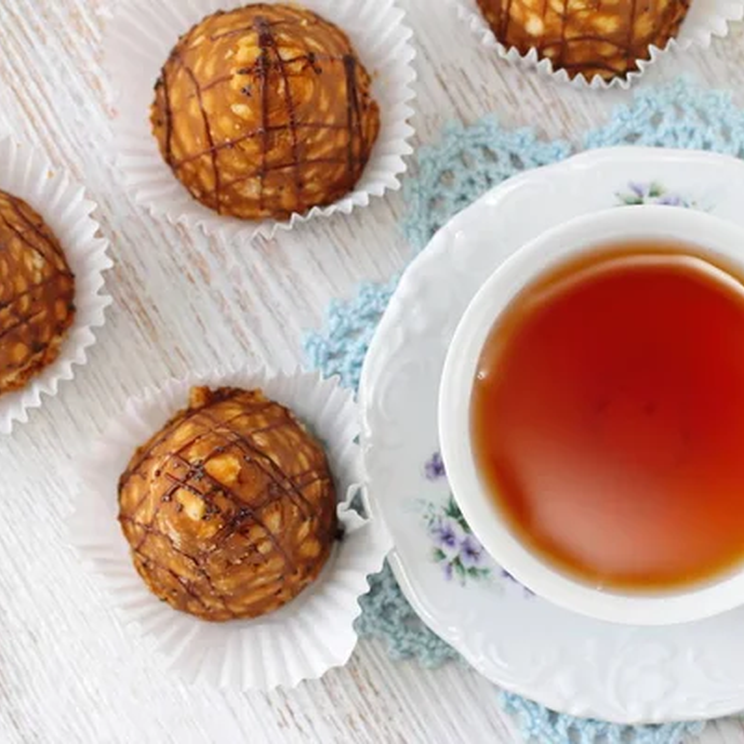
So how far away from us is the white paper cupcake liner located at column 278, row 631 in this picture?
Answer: 0.517 metres.
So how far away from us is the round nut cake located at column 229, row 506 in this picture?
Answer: 0.483 metres.
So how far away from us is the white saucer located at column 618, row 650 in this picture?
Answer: 0.503 metres.
